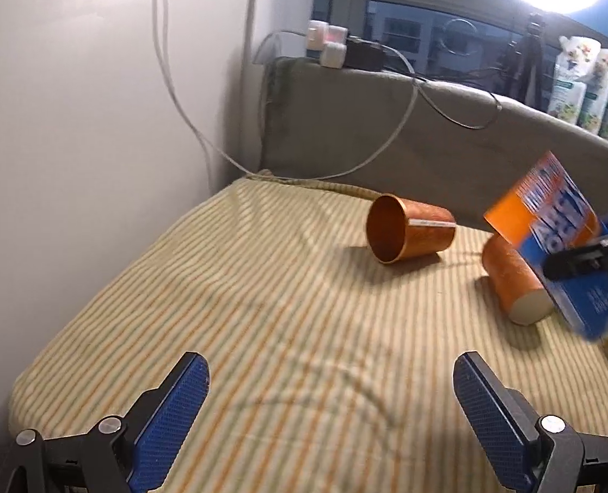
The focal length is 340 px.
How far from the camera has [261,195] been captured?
17.99 inches

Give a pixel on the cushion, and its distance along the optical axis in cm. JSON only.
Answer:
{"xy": [284, 364], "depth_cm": 22.0}

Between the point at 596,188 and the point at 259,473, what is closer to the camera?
the point at 259,473

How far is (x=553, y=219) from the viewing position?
157 mm

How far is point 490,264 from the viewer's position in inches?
11.86

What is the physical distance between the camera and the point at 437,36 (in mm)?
987

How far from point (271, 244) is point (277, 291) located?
0.08m

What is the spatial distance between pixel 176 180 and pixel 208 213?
0.08 m

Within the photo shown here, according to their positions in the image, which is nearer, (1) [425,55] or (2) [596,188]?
(2) [596,188]

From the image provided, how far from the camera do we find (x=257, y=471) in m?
0.15

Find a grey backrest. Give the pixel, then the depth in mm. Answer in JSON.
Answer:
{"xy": [447, 136], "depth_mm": 444}

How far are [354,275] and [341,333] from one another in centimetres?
8.3

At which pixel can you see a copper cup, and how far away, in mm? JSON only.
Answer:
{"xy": [406, 233], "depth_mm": 301}

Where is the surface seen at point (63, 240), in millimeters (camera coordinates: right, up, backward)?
(-235, 9, -266)

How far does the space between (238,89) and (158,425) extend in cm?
55.0

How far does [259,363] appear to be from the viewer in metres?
0.22

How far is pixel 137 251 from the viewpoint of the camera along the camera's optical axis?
38.2cm

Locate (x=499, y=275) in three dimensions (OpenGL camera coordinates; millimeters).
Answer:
(187, -27, -281)

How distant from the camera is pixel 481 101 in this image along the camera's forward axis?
40.8 centimetres
